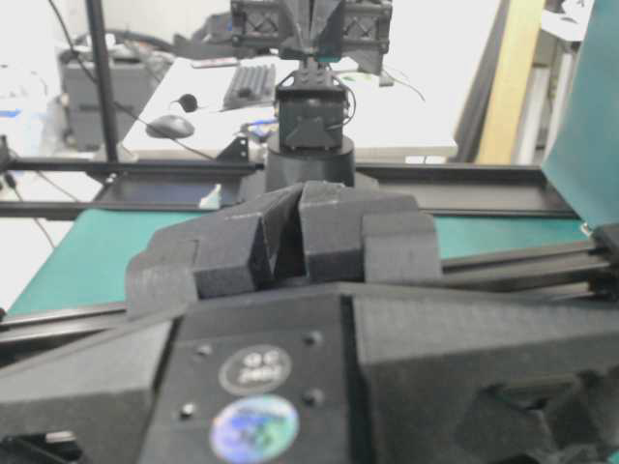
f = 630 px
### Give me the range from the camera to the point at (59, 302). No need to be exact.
Somewhere near 0.6 meters.

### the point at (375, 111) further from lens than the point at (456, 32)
No.

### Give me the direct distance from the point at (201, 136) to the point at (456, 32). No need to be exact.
The distance is about 1.4 meters.

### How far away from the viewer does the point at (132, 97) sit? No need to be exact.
About 2.4 meters.

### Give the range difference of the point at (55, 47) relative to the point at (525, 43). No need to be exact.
Estimated 0.4 meters.

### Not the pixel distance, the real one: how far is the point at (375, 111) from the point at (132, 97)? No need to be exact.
Close to 1.4 meters.

